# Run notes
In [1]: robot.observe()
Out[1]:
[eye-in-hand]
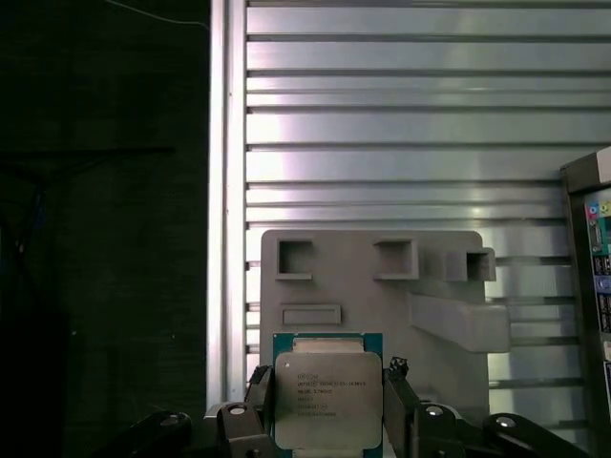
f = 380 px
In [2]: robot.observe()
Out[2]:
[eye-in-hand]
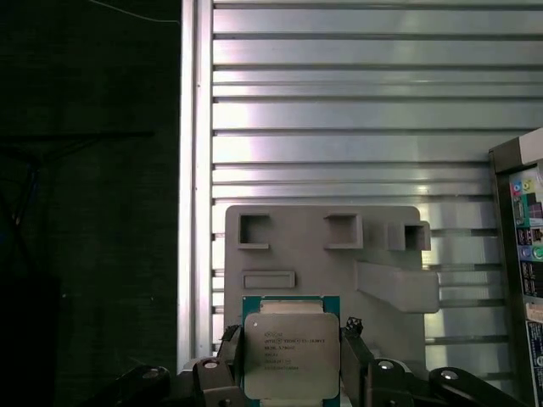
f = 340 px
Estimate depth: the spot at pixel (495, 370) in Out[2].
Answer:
Around 36.8 centimeters.
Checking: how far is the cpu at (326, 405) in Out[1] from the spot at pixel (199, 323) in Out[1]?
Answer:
Around 109.3 centimeters.
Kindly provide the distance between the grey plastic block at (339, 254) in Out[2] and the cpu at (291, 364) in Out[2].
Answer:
Around 23.0 centimeters.
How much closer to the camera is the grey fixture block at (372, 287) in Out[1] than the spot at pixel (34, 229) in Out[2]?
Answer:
82.1 centimeters.
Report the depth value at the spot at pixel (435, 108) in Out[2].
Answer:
Around 39.6 centimeters.
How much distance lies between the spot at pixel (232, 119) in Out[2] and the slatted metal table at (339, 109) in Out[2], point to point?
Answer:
Around 12.5 centimeters.
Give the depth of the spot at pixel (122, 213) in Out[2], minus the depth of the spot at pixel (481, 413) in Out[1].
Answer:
83.8 centimeters.
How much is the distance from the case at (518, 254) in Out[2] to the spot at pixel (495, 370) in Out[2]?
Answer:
Around 13.1 centimeters.
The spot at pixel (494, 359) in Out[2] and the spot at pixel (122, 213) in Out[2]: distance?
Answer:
Around 114.2 centimeters.
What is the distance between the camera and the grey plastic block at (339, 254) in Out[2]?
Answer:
Around 36.9 centimeters.
